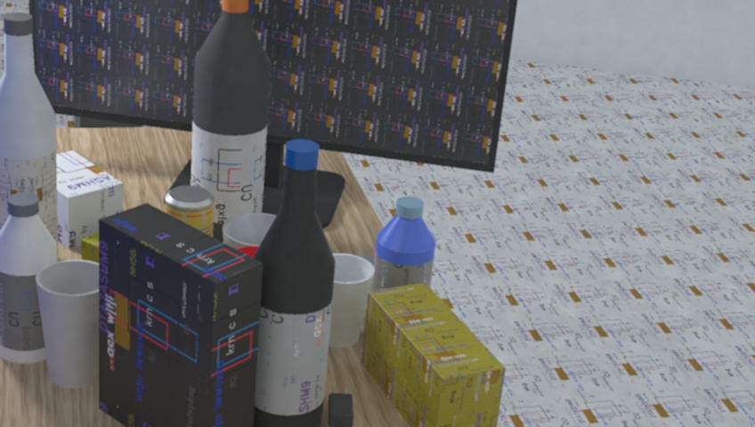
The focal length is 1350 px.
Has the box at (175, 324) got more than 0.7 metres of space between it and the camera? yep
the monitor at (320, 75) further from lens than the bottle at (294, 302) yep
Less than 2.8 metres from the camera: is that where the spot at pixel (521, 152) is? nope
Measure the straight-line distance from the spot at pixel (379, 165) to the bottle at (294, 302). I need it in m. My estimate is 2.77 metres.
